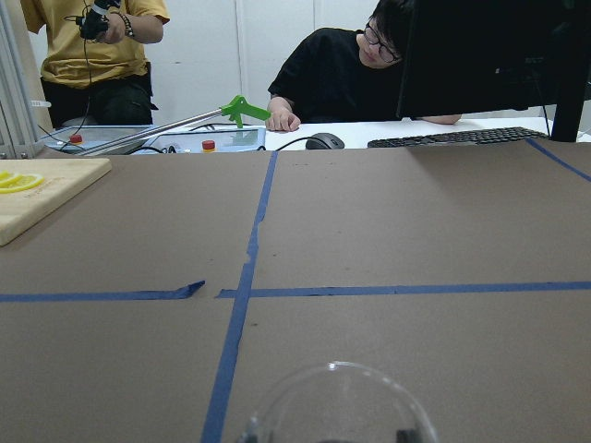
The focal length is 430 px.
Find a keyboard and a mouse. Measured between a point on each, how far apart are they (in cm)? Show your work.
Keyboard: at (500, 134), depth ~ 108.0 cm
Mouse: at (327, 140), depth ~ 103.2 cm
Offset across the image ~ 44.1 cm
Depth offset = 108.0 - 103.2 = 4.8 cm
Total distance = sqrt(offset across the image**2 + depth offset**2) = sqrt(44.1**2 + 4.8**2) = 44.4 cm
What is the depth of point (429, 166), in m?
0.593
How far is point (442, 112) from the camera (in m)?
0.745
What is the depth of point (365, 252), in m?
0.377
